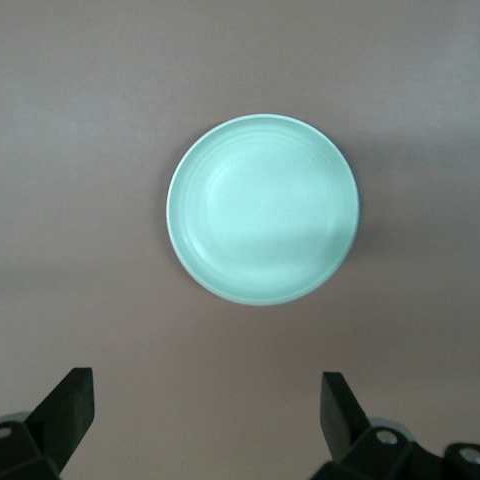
Prompt: In this image, how far are the gripper's fingertips from the mint green plate at pixel 263,195?
Response: approximately 277 mm

